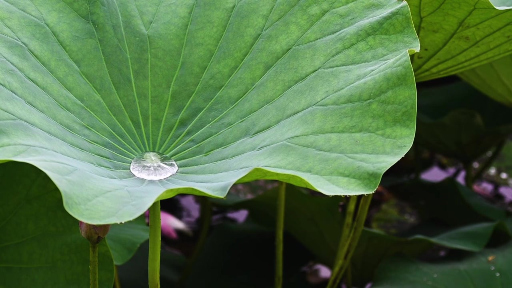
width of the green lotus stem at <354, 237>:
10 millimetres
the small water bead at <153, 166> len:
51 millimetres
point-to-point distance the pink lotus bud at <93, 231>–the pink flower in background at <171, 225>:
603 millimetres
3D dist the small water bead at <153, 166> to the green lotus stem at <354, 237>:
321 millimetres
